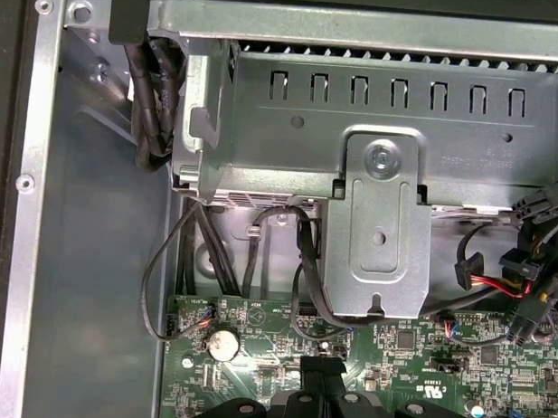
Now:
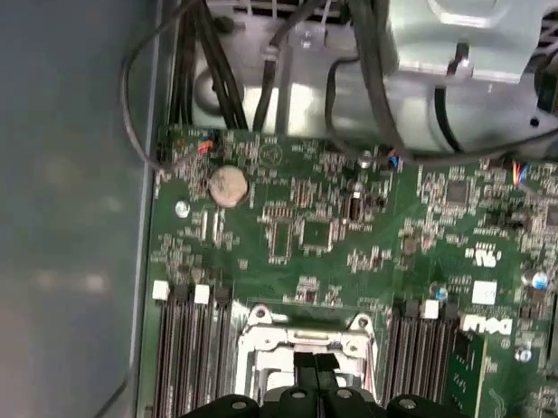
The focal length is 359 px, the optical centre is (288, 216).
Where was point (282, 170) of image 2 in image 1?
[266, 328]
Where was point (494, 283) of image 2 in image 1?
hidden
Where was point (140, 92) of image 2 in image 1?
[154, 283]
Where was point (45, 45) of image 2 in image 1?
[98, 320]
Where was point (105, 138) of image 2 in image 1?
[131, 340]
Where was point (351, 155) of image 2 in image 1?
[319, 314]
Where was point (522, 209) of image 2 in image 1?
[460, 350]
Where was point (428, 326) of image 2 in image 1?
out of view
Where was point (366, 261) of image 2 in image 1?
hidden
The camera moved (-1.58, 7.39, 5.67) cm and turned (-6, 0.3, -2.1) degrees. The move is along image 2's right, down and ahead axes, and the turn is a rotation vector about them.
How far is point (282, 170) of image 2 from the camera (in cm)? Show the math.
Match in image 1: (266, 328)
Lens distortion: small
With the camera's turn undone = (266, 328) rotated by (6, -0.3, 2.1) degrees = (261, 287)
Disparity in y = 287 − 170 = 117 px
Pixels from centre = 287 − 216 = 71 px
Depth = (focal length × move down − pixels from centre × move ahead) / disparity = (359 × 7.39 − 71 × 5.67) / 117 = (2653.01 − 402.57) / 117 = 2250.44 / 117 = 19.2 cm
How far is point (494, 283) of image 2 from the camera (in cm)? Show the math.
Match in image 1: hidden, so can't triangulate
Depth by eye ≈ 19.7 cm
